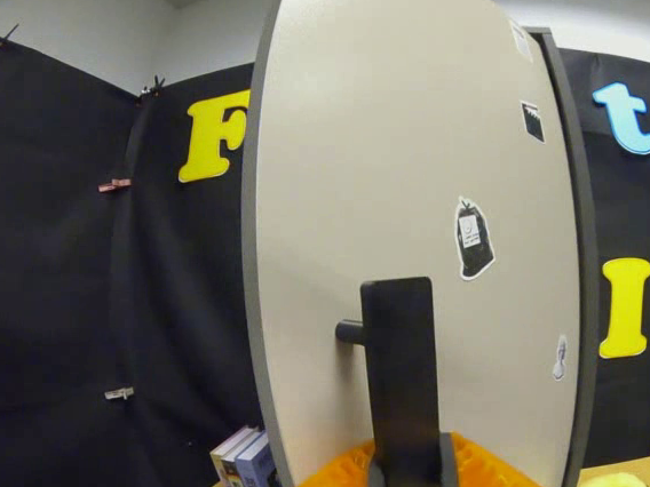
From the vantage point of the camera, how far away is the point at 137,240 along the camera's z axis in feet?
3.442

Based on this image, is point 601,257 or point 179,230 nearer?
point 601,257

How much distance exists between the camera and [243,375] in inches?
36.09

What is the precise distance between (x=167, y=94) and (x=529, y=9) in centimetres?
126.1

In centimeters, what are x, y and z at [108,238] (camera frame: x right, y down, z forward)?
(-68.0, -3.7, 102.6)

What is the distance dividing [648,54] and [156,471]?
89.99 inches

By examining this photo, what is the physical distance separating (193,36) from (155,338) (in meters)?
1.269

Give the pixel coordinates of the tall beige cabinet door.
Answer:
[397, 196]

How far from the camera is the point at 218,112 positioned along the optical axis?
3.400 feet

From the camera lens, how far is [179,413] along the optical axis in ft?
3.102

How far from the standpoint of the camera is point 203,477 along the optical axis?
0.903m

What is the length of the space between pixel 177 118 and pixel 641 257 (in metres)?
1.452

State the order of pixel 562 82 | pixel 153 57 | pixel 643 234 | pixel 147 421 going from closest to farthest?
pixel 562 82, pixel 643 234, pixel 147 421, pixel 153 57

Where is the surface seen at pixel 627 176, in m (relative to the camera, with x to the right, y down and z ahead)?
(0.802, -0.242, 0.768)

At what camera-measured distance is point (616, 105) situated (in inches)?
30.60

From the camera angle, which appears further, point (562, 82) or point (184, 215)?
point (184, 215)

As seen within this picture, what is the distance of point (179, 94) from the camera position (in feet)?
3.626

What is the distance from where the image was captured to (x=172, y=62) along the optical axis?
123.0cm
